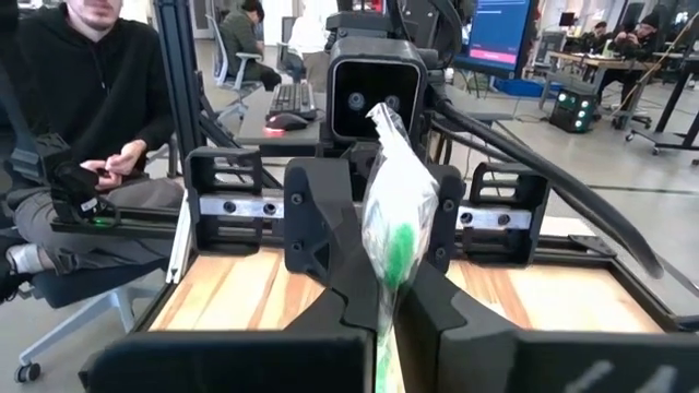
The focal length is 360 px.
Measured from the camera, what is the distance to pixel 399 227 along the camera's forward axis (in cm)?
8.1

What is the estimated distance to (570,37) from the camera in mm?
4853

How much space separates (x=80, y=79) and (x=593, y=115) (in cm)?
509.2

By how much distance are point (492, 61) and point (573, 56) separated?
16.010ft

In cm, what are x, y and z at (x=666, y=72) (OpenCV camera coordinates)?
(373.3, -146.6, 413.1)

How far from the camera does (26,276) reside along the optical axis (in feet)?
3.204

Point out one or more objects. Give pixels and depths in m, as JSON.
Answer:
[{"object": "seated person", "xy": [98, 130], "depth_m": 1.091}]

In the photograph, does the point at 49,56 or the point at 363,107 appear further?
the point at 49,56

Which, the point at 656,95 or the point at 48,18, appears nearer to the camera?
the point at 48,18

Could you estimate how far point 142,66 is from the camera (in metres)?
1.172

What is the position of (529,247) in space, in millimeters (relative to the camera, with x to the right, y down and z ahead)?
(96, 27, 188)

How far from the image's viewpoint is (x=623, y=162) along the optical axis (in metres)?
3.674

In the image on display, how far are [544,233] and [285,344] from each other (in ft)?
2.555

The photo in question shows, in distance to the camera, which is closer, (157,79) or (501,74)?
(501,74)

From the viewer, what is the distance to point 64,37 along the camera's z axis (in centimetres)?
98.4

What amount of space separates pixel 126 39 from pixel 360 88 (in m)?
1.267

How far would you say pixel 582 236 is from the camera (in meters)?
0.683

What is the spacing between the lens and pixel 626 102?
14.500ft
